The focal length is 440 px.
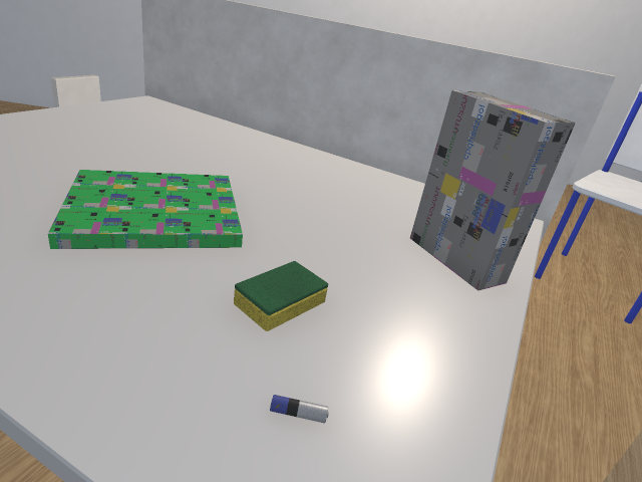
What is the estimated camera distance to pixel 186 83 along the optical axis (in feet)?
3.923

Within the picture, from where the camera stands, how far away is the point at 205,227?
2.012 ft

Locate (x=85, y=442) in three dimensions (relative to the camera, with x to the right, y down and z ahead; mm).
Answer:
(-182, 155, 341)

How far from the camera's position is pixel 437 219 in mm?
671

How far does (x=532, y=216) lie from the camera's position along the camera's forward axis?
593mm

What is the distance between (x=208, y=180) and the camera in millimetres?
757

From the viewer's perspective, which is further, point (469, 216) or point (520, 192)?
point (469, 216)

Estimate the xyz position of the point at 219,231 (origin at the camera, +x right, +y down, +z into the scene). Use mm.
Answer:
(-141, -13, 610)

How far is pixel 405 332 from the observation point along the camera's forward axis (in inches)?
20.31

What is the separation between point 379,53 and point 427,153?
23.1 cm

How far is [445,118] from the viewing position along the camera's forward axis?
633 mm

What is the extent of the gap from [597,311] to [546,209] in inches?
49.30

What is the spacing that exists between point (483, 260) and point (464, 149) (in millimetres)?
156

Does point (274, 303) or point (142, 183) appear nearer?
point (274, 303)

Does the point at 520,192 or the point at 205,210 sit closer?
the point at 520,192

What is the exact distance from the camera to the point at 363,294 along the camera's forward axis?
1.872 feet

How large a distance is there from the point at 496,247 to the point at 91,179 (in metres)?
0.610
